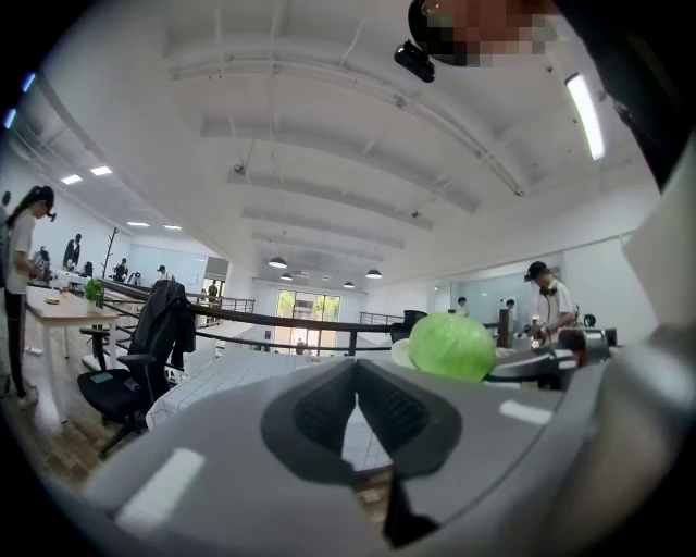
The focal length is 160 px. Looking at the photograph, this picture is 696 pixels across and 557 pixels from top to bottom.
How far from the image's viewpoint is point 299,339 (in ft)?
20.665

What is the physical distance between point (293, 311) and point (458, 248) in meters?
5.799

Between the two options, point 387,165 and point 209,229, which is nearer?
point 387,165

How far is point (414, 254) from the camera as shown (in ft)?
16.843

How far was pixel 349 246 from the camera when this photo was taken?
18.782 ft

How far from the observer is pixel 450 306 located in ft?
16.149

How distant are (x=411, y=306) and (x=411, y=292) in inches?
18.35

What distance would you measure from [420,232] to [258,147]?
4566 millimetres

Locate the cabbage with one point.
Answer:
[450, 346]

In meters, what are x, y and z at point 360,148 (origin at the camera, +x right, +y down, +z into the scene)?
(0.160, -2.152, 2.287)

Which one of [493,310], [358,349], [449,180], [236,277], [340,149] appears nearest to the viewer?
[358,349]

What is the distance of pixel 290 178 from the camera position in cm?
313.5

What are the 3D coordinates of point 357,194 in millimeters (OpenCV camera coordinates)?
(149, -1961, 3544)

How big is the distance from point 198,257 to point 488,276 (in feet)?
30.579

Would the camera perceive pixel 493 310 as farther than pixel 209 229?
Yes

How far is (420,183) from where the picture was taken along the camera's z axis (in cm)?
268.2

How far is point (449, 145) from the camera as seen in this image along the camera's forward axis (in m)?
1.902

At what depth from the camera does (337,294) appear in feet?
21.614
